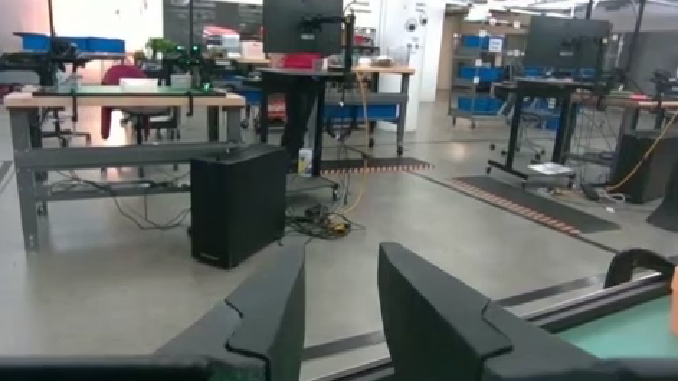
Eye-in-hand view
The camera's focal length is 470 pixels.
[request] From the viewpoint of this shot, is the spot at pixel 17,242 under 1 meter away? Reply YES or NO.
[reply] NO.
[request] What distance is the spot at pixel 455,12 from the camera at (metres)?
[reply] 5.49 meters.
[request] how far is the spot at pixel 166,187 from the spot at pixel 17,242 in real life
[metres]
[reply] 0.86 meters.
